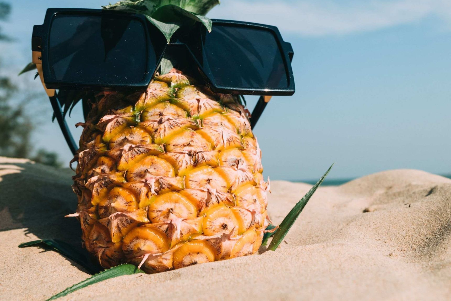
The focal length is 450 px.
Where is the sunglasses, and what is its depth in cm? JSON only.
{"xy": [144, 52], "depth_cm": 25.6}
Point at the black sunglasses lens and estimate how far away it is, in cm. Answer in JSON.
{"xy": [97, 49], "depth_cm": 25.3}
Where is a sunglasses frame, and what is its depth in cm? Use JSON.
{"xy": [152, 69], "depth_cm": 25.1}
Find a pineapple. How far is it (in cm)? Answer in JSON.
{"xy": [168, 160], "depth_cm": 23.1}
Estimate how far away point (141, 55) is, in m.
0.26
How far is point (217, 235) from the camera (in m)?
0.23
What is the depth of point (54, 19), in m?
0.25
